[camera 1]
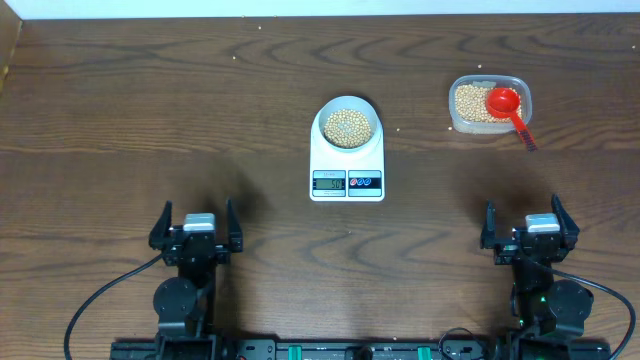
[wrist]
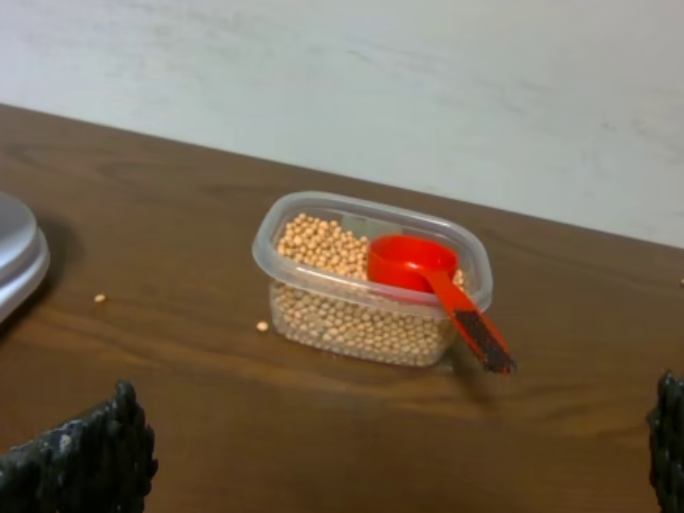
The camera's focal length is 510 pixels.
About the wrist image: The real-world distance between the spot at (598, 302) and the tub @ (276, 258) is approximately 328 mm.
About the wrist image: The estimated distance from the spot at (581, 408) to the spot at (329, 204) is 236 mm.
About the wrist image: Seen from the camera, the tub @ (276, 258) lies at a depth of 315 mm.
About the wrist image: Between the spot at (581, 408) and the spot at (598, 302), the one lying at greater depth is the spot at (598, 302).
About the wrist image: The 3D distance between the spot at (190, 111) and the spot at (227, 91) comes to 52 mm.
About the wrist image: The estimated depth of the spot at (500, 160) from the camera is 601 mm.
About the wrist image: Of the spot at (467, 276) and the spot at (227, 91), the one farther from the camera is the spot at (227, 91).
